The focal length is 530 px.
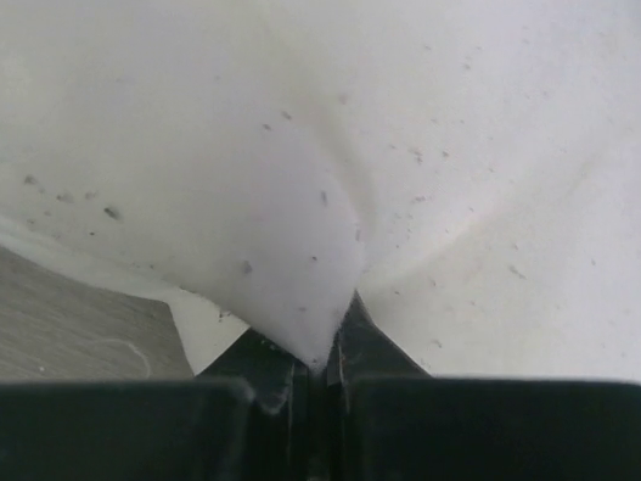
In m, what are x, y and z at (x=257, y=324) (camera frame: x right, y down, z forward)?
(-0.012, 0.016, 0.102)

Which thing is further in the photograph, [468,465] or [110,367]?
[110,367]

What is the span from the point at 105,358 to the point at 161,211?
0.230 metres

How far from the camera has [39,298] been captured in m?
0.292

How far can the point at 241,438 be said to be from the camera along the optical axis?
4.0 cm

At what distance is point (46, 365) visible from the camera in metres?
0.298

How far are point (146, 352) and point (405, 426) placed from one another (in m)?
0.308

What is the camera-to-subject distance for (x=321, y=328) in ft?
0.335

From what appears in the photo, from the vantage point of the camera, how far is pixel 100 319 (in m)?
0.304

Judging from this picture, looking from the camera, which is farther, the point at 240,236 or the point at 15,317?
the point at 15,317

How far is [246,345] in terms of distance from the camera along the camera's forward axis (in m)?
0.096

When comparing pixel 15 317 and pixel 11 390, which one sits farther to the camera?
pixel 15 317

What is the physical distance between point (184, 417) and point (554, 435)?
23mm

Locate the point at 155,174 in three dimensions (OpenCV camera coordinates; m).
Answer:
(-0.035, -0.014, 0.111)

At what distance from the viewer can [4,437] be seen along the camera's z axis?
3.3cm

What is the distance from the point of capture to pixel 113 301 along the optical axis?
0.305 m

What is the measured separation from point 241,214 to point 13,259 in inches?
8.95
